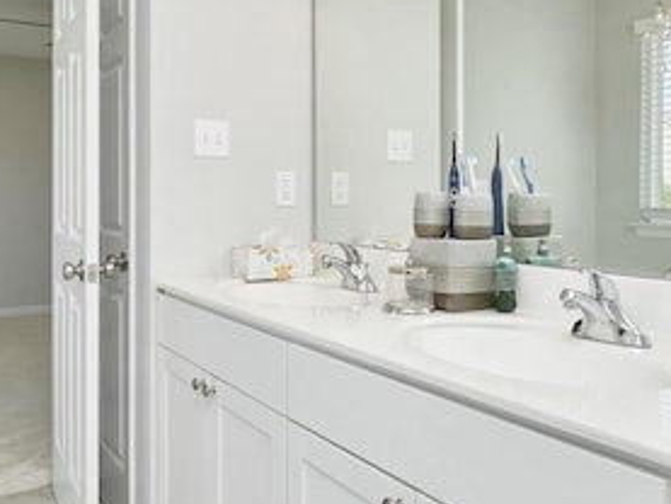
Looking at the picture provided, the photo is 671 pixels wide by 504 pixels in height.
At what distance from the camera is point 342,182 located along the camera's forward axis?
2.13 m

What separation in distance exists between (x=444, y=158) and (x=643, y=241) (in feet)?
1.88

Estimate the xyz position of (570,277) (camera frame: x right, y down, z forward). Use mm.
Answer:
(475, 48, 1448)

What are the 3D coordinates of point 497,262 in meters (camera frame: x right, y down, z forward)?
(0.34, 0.02, 1.50)

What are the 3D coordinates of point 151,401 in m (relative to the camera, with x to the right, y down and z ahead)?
(-0.54, 0.43, 1.95)

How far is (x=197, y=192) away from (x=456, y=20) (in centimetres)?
88

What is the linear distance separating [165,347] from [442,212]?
0.85 m

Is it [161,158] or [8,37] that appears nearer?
[161,158]

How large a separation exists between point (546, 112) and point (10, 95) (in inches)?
223

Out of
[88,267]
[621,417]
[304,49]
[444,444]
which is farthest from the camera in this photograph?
[304,49]

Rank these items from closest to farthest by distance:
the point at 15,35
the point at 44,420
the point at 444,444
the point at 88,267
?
the point at 444,444, the point at 88,267, the point at 44,420, the point at 15,35

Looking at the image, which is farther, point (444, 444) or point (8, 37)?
point (8, 37)

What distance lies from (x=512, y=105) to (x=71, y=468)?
66.3 inches

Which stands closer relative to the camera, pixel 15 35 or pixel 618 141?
pixel 618 141

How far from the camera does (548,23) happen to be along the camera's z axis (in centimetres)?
157

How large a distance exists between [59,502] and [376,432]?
67.8 inches

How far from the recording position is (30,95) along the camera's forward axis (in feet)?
19.6

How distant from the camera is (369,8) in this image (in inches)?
80.1

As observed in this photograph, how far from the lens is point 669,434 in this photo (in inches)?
29.1

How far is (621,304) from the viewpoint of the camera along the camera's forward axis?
4.29 ft

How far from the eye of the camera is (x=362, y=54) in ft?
6.76

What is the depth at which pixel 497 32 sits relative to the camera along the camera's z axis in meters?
1.68

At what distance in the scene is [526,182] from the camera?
1.60 m
